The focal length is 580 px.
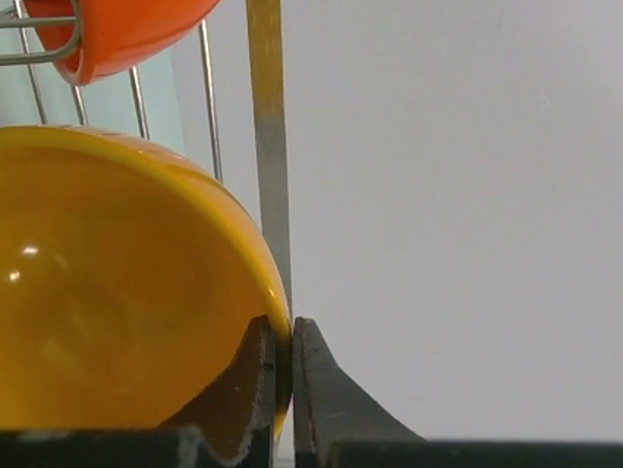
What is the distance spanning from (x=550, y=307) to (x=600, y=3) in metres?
0.235

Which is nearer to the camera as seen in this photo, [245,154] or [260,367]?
[260,367]

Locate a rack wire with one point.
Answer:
[268, 84]

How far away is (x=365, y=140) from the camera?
1.358ft

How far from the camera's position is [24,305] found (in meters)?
0.173

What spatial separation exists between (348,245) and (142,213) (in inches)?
12.21

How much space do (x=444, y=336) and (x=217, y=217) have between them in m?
0.417

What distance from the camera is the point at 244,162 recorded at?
0.447 m

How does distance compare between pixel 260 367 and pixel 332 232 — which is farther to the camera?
pixel 332 232

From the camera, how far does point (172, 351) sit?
183 mm

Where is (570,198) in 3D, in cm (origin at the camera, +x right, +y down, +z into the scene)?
(18.5, -2.5, 41.6)

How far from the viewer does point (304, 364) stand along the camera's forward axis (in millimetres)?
107

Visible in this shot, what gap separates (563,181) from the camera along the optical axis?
40.9 cm

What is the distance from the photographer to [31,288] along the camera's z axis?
17.3 cm

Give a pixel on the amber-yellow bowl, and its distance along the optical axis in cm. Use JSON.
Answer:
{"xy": [78, 289], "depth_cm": 18.0}

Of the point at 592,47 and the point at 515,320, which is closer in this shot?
the point at 592,47

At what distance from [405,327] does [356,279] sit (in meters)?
0.068

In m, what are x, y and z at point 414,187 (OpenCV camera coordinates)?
(0.075, -0.034, 0.430)

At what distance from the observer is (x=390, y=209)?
443mm
